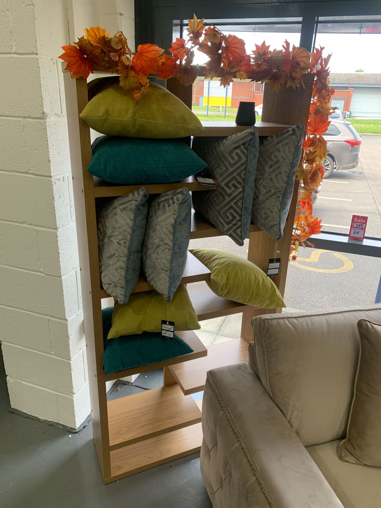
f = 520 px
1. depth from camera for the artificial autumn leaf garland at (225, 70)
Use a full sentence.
In this image, the depth of the artificial autumn leaf garland at (225, 70) is roughly 6.6 feet.
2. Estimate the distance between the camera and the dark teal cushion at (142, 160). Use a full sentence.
Seen from the camera, the dark teal cushion at (142, 160) lies at a depth of 6.2 feet.
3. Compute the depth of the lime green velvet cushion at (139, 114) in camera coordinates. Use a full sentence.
The z-distance from the camera to the lime green velvet cushion at (139, 114) is 6.0 feet.
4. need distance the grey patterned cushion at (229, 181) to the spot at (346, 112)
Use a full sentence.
Measured point to point, the grey patterned cushion at (229, 181) and the spot at (346, 112) are 3.0 feet apart.
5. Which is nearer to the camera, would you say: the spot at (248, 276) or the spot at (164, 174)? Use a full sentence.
The nearer to the camera, of the spot at (248, 276) and the spot at (164, 174), is the spot at (164, 174).
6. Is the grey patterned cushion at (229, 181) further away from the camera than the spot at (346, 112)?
Nope
